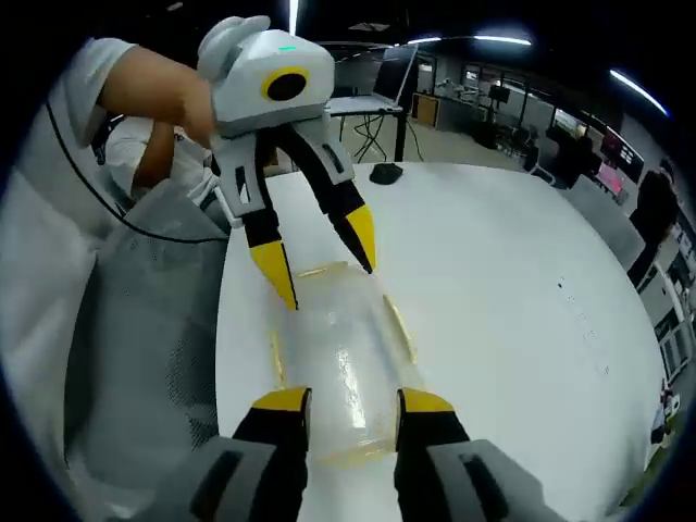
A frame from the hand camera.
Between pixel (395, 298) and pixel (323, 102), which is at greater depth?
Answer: Pixel (395, 298)
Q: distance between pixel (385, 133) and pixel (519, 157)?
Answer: 260.9 centimeters
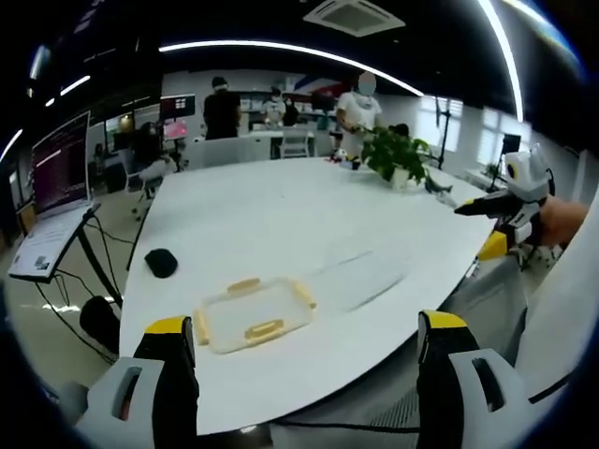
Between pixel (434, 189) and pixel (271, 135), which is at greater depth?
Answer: Pixel (271, 135)
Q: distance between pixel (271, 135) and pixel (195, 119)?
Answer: 230.7 centimeters
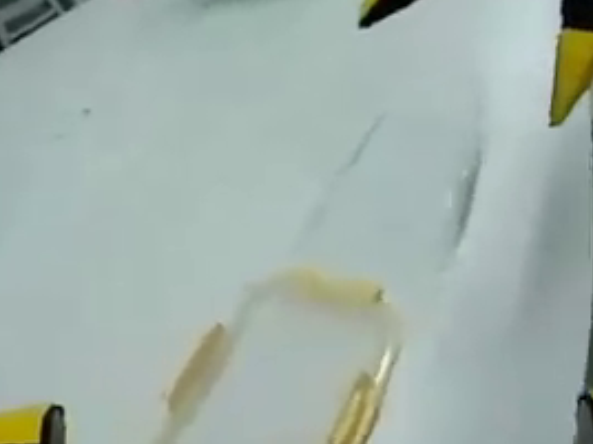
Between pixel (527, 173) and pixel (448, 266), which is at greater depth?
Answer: Pixel (527, 173)
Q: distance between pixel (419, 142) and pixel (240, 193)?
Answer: 17.1 centimeters
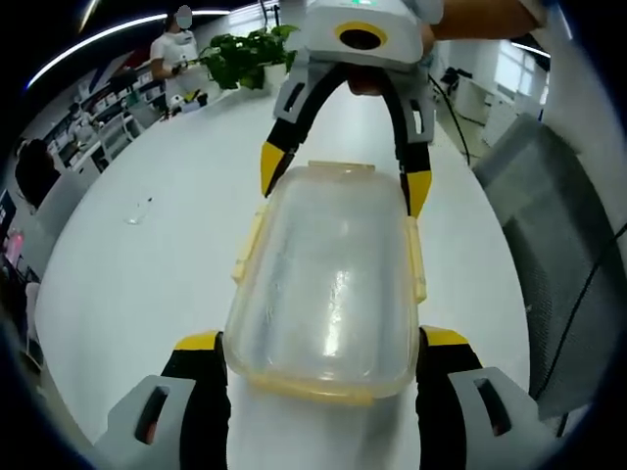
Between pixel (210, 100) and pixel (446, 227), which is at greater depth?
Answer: Pixel (210, 100)
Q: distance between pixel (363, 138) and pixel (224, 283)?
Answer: 33.6 centimeters
